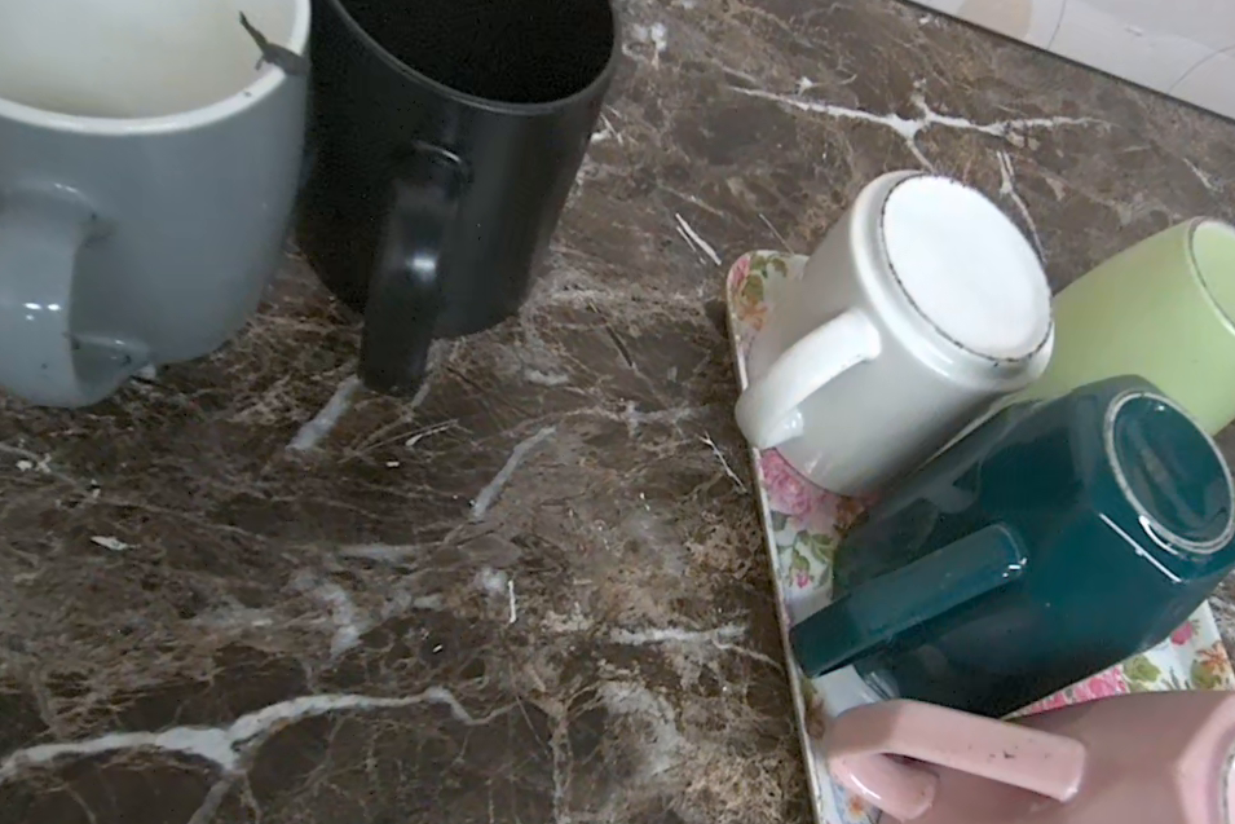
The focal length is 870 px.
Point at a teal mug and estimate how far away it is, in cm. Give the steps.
Pixel: (1057, 540)
Edge pixels: (802, 664), (1220, 455)
Size in the image = √((1220 − 802)² + (664 − 455)²) = 467 px
Real size ≈ 12.9 cm
Distance = focal length × real size / size in the image = 870 × 12.9 / 467 = 24.0 cm
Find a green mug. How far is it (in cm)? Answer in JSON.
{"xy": [1177, 313], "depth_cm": 30.5}
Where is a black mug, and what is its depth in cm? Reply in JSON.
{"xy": [462, 0], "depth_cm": 26.3}
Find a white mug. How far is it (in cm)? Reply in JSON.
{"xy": [911, 329], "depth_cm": 26.8}
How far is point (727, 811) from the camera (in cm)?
26.7
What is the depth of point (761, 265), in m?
0.344
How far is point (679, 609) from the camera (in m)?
0.287
